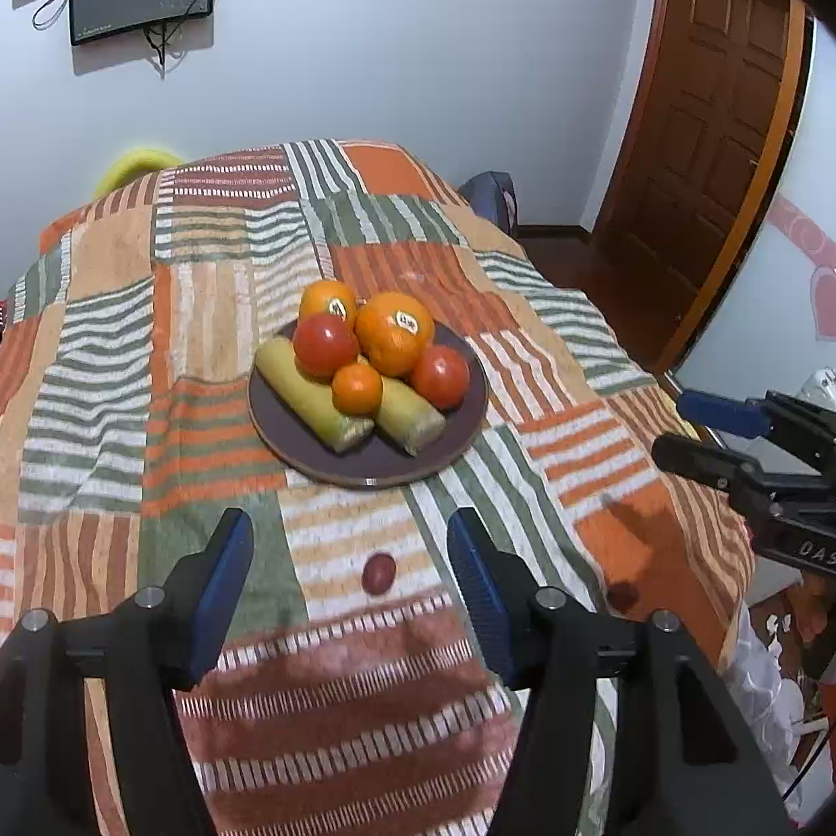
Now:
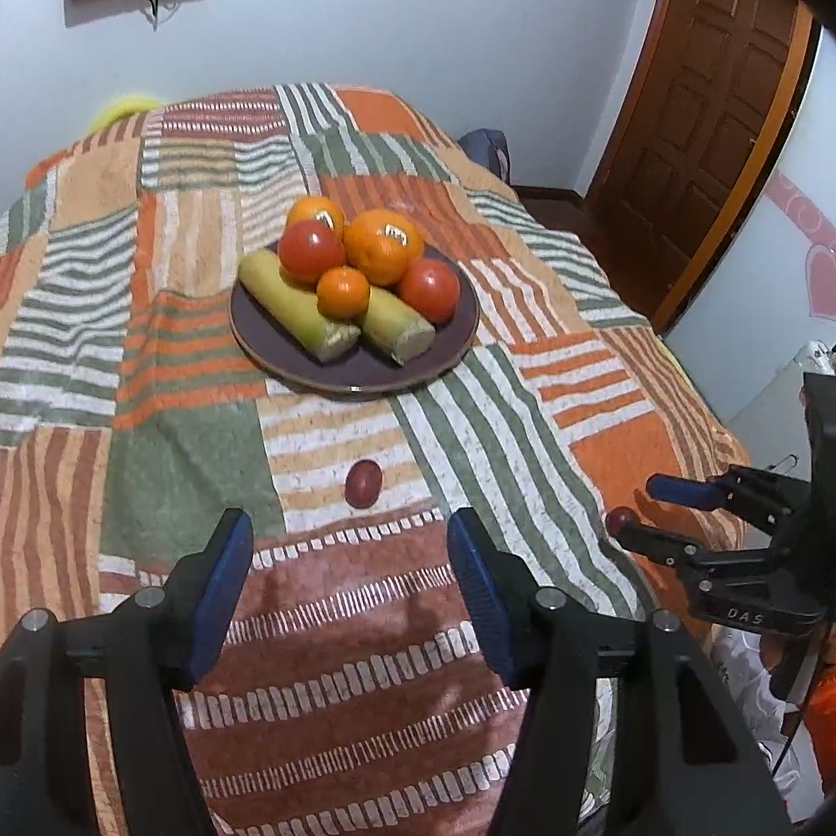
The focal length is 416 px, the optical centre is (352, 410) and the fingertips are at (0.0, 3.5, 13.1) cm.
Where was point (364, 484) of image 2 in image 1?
[379, 576]
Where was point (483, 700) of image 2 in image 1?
[485, 763]
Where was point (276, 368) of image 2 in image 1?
[295, 461]
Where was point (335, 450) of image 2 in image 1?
[351, 542]
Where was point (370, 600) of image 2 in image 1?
[384, 681]
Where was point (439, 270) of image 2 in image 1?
[449, 358]
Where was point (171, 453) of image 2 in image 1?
[198, 543]
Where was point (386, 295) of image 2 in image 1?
[399, 385]
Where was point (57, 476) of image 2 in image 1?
[91, 563]
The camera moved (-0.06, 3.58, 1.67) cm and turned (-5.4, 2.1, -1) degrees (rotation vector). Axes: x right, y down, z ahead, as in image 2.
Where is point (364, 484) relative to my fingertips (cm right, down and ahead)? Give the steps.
Match in image 1: (379, 576)
Lens distortion: too large to triangulate
Depth ≈ 22.2 cm
Right of the camera = (x − centre x) × depth / focal length = (364 − 352) × 22.2 / 416 = 0.6 cm
Down from the camera = (y − centre y) × depth / focal length = (484 − 410) × 22.2 / 416 = 3.9 cm
From the fingertips = (right, down, depth) − fingertips = (0.6, 3.9, 22.2) − (0.0, 3.5, 13.1) = (0.6, 0.4, 9.1) cm
Between the fingers? no
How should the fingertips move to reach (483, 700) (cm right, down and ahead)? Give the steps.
Match in image 1: (485, 763)
Lens distortion: too large to triangulate
Depth ≈ 15.2 cm
Right of the camera ≈ 6.1 cm
Down from the camera ≈ 13.5 cm
From the fingertips = (right, down, depth) − fingertips = (6.1, 13.5, 15.2) − (0.0, 3.5, 13.1) = (6.1, 10.0, 2.1) cm
Between the fingers? no
